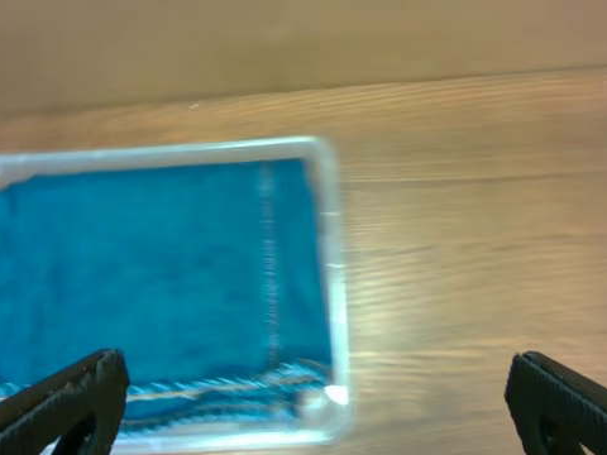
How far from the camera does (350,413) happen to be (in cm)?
44.1

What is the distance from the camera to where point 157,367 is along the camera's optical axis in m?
0.349

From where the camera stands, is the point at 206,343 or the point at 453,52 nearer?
the point at 206,343

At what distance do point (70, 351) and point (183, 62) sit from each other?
0.386m

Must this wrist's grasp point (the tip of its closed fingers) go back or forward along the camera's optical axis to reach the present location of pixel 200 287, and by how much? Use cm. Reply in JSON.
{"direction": "forward", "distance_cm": 27.8}

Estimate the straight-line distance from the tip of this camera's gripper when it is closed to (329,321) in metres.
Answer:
0.269

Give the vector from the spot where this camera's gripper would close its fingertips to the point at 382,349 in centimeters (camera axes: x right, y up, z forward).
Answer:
(8.7, -10.4, 36.8)

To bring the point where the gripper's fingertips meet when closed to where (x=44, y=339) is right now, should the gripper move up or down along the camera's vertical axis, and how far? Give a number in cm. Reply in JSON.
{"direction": "down", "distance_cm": 6.3}

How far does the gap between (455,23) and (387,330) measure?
39.6cm

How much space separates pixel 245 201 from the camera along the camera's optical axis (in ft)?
1.302

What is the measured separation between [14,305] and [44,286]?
0.030m

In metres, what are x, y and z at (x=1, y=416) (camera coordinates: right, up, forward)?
(-0.047, -0.029, 0.064)

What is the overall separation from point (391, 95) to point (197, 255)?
1.232ft

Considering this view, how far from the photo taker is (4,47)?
51.5 centimetres

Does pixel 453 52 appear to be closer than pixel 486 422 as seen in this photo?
No

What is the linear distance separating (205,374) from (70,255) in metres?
0.168

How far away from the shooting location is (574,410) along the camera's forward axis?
0.232 feet

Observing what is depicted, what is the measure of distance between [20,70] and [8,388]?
0.418m

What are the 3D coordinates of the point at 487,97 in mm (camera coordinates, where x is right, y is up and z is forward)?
(265, 187, 579)

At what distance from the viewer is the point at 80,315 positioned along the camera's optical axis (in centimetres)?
36.7

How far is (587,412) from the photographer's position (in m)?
0.067

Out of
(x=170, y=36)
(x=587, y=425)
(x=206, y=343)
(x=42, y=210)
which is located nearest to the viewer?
(x=587, y=425)

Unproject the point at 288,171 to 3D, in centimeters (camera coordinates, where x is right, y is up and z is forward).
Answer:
(-1.4, 5.5, 40.6)

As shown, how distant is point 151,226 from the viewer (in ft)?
1.279

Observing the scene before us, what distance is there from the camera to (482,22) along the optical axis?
51.6 cm

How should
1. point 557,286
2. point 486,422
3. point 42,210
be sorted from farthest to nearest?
point 557,286 > point 486,422 > point 42,210

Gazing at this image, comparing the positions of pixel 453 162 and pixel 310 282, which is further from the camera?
pixel 453 162
